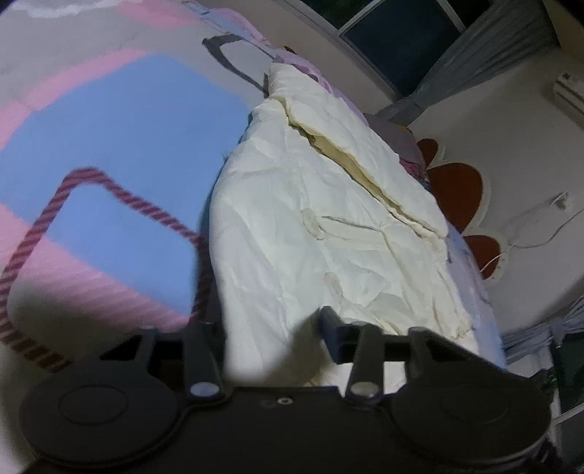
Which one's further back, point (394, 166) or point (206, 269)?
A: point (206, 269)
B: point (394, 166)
B: point (394, 166)
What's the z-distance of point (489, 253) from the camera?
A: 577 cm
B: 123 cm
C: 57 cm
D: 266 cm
B: 123 cm
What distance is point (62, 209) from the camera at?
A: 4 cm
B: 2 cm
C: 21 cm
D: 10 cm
D: 10 cm
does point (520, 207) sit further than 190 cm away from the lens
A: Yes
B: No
B: No
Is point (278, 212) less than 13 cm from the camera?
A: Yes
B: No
B: No
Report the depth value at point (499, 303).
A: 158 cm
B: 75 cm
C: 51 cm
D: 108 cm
D: 108 cm
